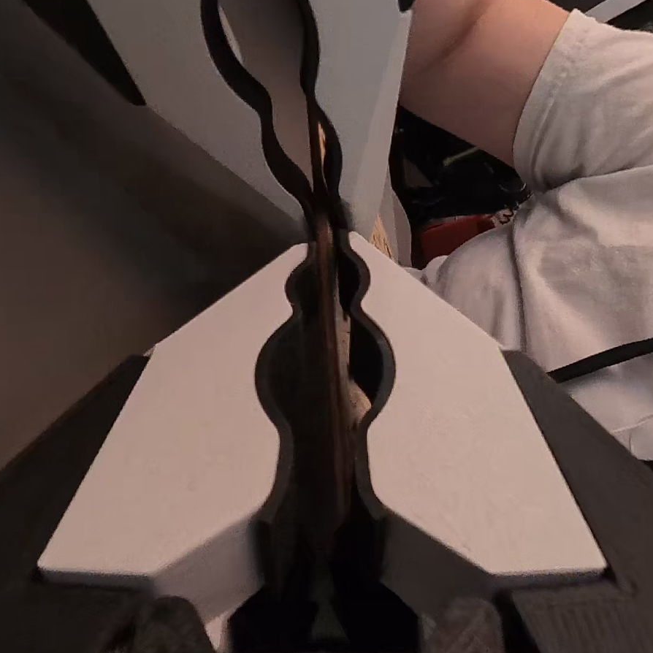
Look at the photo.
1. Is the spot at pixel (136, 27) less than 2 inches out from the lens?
no
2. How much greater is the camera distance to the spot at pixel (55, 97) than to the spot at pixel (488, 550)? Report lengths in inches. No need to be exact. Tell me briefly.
The spot at pixel (55, 97) is 3 inches farther back.
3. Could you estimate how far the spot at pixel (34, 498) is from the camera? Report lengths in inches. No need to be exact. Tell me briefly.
The spot at pixel (34, 498) sits about 3 inches away.
